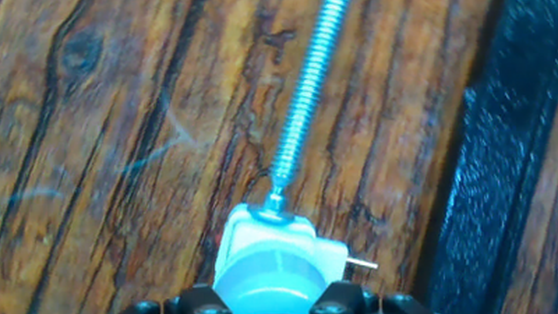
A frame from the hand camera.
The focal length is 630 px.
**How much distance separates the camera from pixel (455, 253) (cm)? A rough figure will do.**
33

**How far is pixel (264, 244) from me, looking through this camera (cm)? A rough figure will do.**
25

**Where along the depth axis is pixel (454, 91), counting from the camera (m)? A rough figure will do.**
0.33

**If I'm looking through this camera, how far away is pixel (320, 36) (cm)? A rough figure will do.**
31

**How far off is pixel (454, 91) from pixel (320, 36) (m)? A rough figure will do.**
0.08

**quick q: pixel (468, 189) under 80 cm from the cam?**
yep

